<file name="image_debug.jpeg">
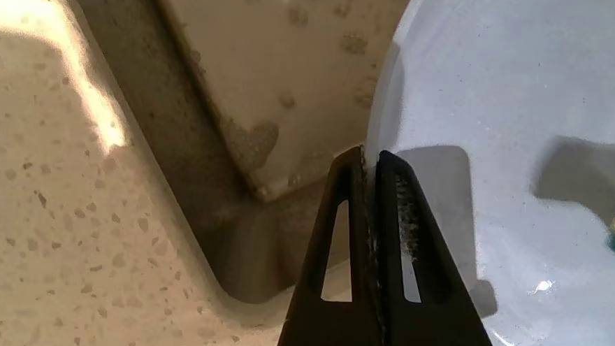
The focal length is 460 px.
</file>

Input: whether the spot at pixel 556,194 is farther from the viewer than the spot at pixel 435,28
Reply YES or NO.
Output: YES.
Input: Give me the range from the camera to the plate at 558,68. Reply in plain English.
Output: About 13.6 cm from the camera.
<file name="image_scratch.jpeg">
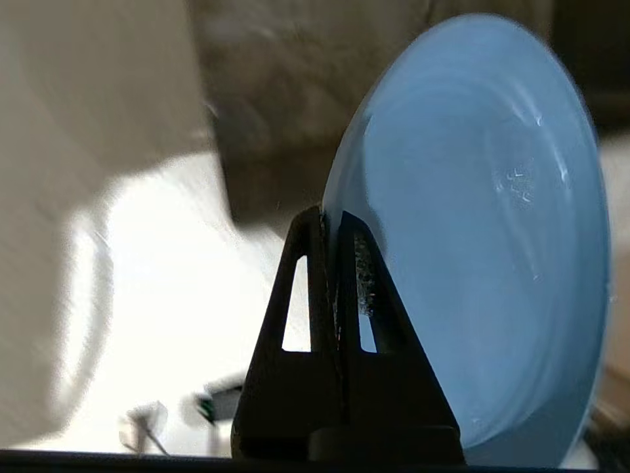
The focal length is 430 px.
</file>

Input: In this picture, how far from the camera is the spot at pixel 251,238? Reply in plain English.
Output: Maybe 28.0 cm.
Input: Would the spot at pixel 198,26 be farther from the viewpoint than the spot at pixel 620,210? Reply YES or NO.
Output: NO.
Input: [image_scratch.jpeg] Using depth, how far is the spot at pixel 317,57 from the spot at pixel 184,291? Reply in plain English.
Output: Around 17.0 cm, point to point.
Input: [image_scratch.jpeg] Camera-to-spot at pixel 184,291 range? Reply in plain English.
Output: Maybe 26.9 cm.
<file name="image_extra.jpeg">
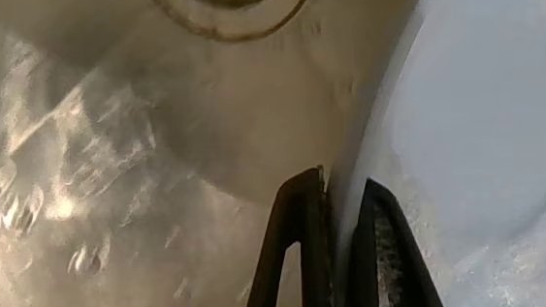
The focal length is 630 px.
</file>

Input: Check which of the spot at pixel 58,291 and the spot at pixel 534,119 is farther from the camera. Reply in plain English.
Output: The spot at pixel 58,291 is the more distant one.
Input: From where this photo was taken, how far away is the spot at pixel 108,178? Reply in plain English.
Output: Maybe 27.5 cm.
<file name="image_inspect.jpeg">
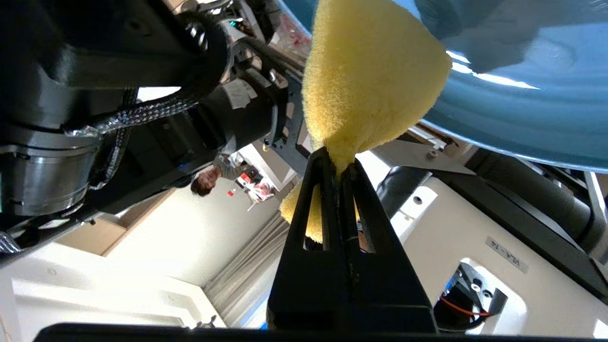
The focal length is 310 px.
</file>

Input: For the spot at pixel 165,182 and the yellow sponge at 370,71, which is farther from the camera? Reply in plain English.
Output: The more distant is the spot at pixel 165,182.
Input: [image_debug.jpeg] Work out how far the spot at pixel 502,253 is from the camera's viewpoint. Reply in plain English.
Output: Estimated at 14.6 cm.
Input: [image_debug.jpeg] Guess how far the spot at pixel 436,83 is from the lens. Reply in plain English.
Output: Looks like 12.6 cm.
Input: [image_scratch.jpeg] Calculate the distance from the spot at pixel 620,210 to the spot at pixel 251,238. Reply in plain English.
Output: It comes to 37.8 cm.
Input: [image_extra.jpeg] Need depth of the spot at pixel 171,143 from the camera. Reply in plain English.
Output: 28.6 cm.
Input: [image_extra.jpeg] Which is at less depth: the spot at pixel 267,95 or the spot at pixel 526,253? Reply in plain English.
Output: That would be the spot at pixel 526,253.
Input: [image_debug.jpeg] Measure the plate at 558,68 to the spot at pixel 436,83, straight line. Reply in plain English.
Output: My estimate is 4.2 cm.
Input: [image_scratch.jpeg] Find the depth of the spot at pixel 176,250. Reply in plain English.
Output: 26.0 cm.
